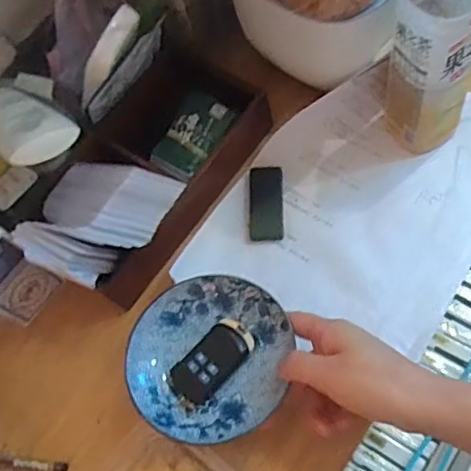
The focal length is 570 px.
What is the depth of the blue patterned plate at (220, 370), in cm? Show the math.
Edges: (126, 347), (296, 347)
Actual span ≈ 12.5 cm
Span in the image = 296 − 126 = 170 px
Depth = focal length × actual span / span in the image = 570 × 12.5 / 170 = 41.9 cm
